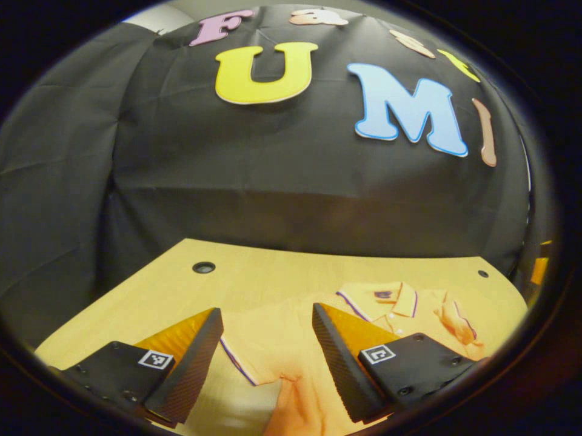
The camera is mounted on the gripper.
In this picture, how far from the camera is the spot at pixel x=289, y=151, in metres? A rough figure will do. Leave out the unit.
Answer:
0.49
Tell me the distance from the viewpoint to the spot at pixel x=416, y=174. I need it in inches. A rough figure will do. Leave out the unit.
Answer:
18
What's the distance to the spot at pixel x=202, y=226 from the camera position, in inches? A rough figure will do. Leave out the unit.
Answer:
22
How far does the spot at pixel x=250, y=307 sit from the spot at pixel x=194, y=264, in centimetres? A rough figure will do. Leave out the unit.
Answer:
21
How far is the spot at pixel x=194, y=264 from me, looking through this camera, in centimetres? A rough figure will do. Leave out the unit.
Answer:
42
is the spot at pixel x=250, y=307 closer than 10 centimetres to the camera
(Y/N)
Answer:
N
